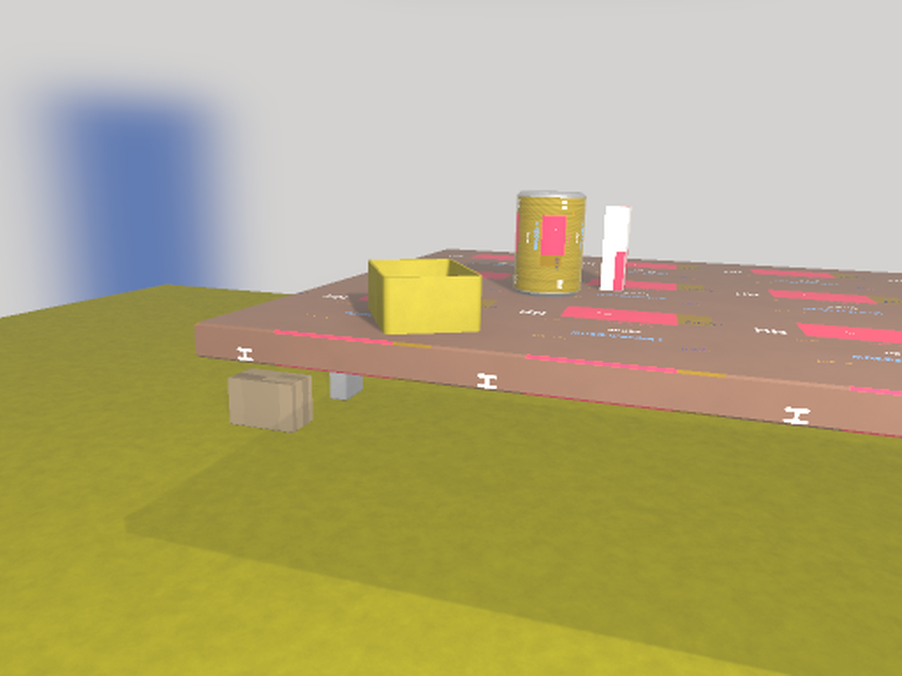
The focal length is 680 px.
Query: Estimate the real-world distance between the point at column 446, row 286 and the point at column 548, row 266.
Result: 20.7 centimetres
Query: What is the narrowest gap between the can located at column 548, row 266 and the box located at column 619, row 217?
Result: 3.2 centimetres
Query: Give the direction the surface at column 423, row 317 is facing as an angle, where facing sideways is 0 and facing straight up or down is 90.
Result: 0 deg
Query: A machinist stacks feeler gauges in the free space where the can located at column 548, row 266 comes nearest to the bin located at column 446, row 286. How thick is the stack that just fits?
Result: 10.8 centimetres
